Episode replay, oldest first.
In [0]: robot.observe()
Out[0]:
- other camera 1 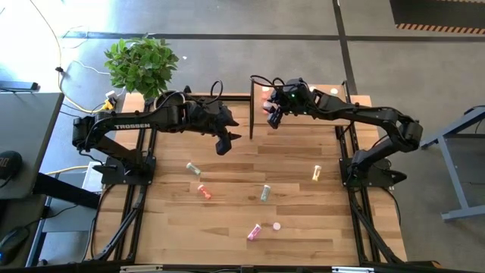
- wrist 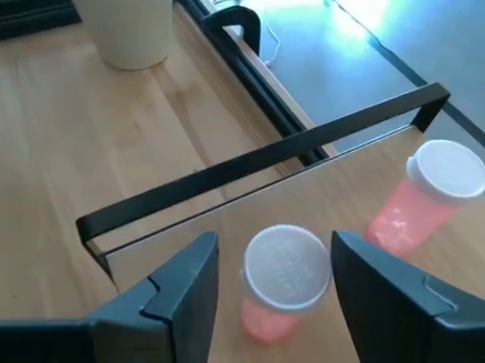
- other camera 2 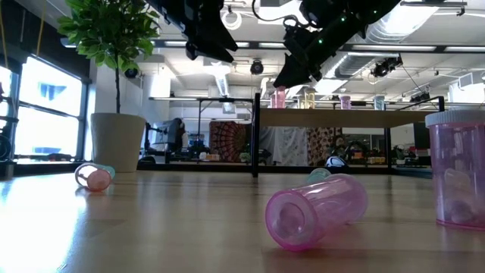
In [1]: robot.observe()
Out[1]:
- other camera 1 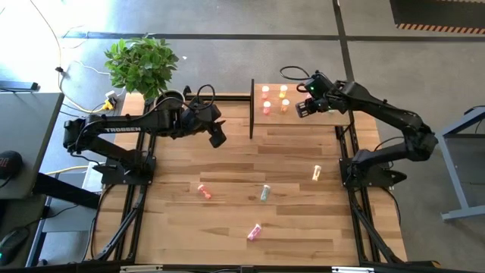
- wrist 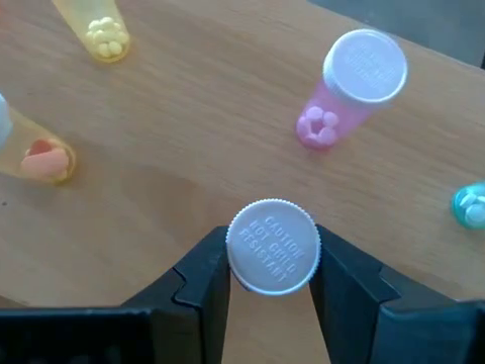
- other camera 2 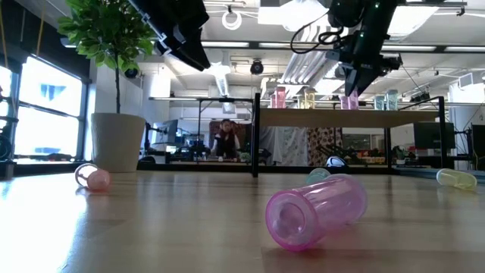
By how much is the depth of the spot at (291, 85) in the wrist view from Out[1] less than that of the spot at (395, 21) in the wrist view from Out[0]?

1.995 meters

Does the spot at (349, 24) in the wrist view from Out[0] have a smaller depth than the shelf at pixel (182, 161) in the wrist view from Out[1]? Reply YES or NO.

NO

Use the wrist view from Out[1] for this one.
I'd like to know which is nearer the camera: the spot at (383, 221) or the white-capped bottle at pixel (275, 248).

the white-capped bottle at pixel (275, 248)

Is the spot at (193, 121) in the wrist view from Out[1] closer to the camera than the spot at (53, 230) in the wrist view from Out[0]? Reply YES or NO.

YES

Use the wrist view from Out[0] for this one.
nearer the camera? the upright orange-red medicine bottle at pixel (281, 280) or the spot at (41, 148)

the upright orange-red medicine bottle at pixel (281, 280)

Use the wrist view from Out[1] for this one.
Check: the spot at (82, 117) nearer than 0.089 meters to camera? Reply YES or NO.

NO

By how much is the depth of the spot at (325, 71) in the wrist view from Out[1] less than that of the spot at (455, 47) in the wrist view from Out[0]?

1.936 meters

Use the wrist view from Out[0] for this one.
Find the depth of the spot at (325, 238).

about 0.183 meters

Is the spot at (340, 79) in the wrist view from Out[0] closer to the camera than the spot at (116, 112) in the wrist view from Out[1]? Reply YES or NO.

NO

